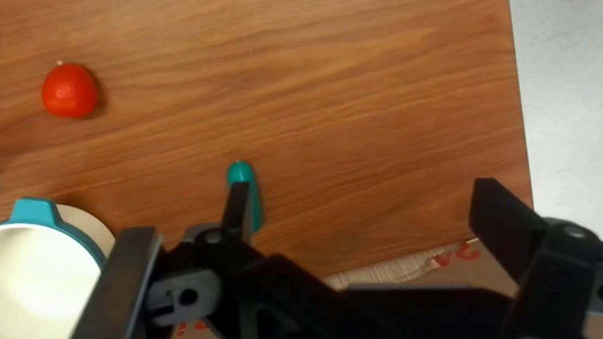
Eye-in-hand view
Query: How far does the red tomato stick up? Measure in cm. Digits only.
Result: 2.7
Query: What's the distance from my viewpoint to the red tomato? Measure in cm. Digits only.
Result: 34.0
